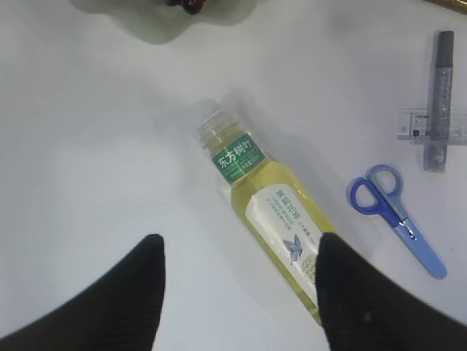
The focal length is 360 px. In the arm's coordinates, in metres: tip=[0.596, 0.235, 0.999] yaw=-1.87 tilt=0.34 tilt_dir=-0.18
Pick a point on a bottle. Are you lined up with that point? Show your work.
Bottle: at (266, 208)
Spot straight below the gripper: (246, 196)
Error right in the image ≈ 0.016 m
Error up in the image ≈ -0.009 m
Image right, in the arm's axes = (cos(yaw), sin(yaw)) = (cos(-1.87), sin(-1.87)) = (-0.295, -0.956)
Image up, in the arm's axes = (-sin(yaw), cos(yaw)) = (0.956, -0.295)
Move = error right * image right + error up * image up = 0.016 * (-0.295, -0.956) + (-0.009) * (0.956, -0.295) = (-0.013, -0.013) m
New position = tip + move = (0.596, 0.235) + (-0.013, -0.013) = (0.583, 0.222) m
Length of the move = sqrt((-0.013)^2 + (-0.013)^2) = 0.018 m
Lined up (within 0.02 m)? 0.018 < 0.02, so yes
